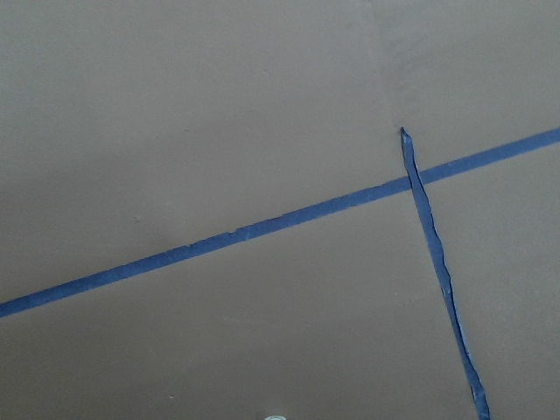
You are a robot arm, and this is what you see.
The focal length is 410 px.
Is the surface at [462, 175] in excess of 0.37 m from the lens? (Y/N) N
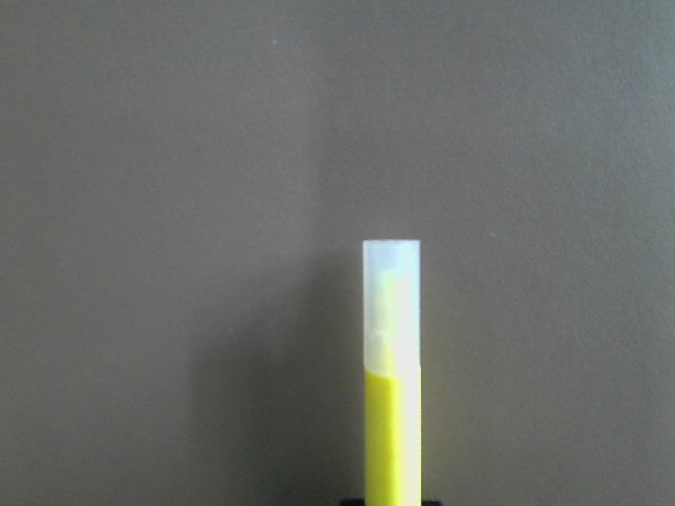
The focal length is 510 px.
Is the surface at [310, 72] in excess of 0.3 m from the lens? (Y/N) N
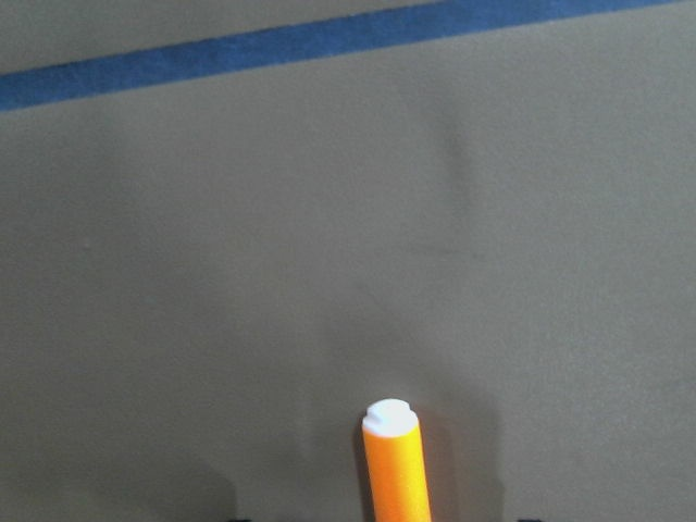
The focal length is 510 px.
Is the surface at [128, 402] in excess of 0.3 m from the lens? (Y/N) N
